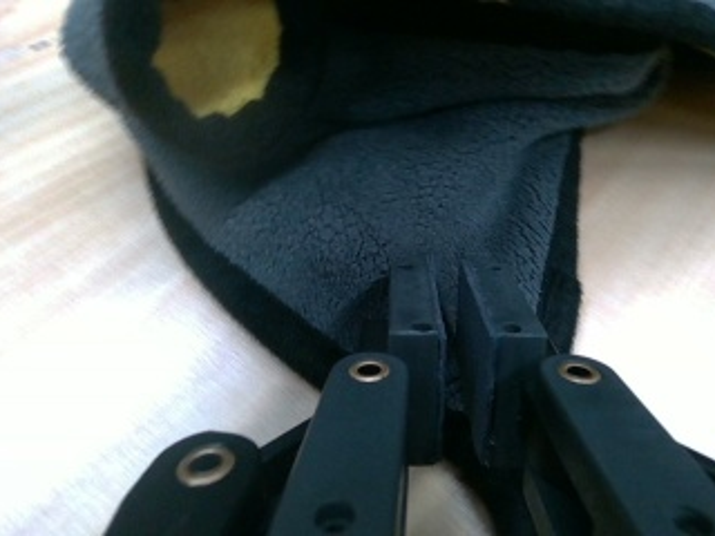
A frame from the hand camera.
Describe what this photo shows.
A pair of dark gripper jaws is at the bottom of the view, over a pale, wood-grained surface. In front of them is a dark grey, fuzzy fabric item with black edging, lying in loose folds. A patch of yellow shows near the upper left, surrounded by the fabric.
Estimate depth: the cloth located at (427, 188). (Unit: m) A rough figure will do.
Approximately 0.15 m
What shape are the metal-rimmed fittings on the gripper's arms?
Round, like small rings
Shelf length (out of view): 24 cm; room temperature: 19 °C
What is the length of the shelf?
The shelf is 24 cm long.
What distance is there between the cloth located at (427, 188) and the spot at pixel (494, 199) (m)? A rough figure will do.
Approximately 0.02 m
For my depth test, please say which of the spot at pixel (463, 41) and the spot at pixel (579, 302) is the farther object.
The spot at pixel (463, 41)
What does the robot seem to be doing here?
Gripping or picking up fabric
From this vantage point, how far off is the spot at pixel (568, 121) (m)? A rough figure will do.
Approximately 0.18 m
